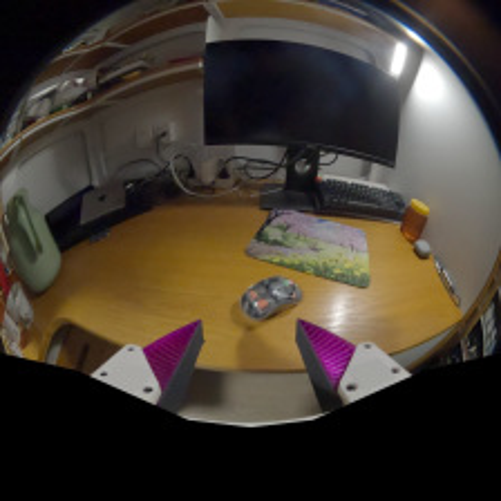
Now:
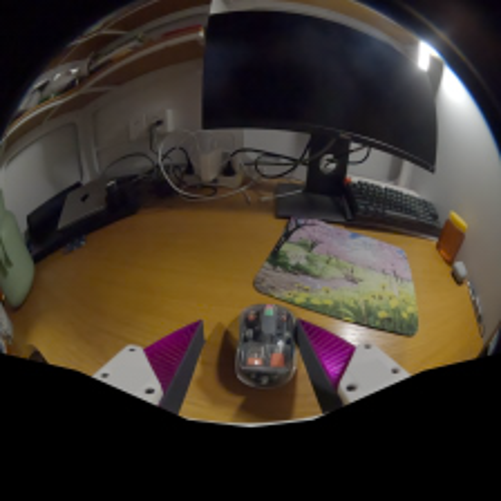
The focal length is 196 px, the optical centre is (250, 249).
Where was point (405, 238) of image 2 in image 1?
[368, 222]
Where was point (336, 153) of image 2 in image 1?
[309, 157]
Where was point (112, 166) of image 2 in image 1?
[120, 170]
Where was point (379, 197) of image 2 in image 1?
[344, 191]
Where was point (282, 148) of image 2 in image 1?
[266, 155]
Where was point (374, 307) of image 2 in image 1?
[330, 266]
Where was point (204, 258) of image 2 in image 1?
[210, 238]
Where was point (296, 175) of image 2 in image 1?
[277, 176]
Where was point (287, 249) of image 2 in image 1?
[268, 230]
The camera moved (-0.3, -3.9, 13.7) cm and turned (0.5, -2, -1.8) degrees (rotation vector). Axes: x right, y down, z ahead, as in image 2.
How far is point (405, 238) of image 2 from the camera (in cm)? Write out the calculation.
In image 1: (368, 222)
Lens distortion: too large to triangulate
Depth by eye ≈ 36.8 cm
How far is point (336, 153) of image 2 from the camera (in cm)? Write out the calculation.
In image 1: (309, 157)
Lens distortion: too large to triangulate
Depth by eye ≈ 40.4 cm
